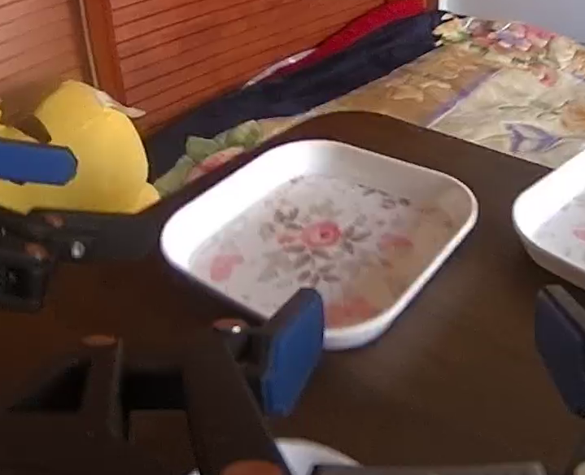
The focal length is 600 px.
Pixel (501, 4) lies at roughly 201 centimeters from the camera.
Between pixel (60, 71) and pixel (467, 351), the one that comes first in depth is pixel (467, 351).
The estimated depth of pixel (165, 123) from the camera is 94 centimeters.
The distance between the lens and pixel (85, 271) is 34 centimeters.
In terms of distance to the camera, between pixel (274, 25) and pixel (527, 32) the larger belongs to pixel (527, 32).
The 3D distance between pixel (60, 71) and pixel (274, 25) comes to 41 centimeters.
